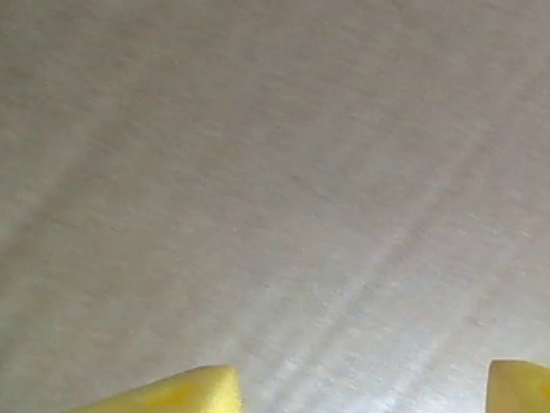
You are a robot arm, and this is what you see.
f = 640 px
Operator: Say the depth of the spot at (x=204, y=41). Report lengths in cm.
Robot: approx. 13.6 cm
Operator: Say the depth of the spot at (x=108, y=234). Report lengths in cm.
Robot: approx. 14.5 cm
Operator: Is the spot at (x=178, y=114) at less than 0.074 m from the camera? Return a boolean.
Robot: false
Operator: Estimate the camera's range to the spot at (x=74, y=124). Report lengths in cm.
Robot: approx. 13.5 cm
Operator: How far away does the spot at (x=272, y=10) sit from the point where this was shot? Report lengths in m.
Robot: approx. 0.137 m
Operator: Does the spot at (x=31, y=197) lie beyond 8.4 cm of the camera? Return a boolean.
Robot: true
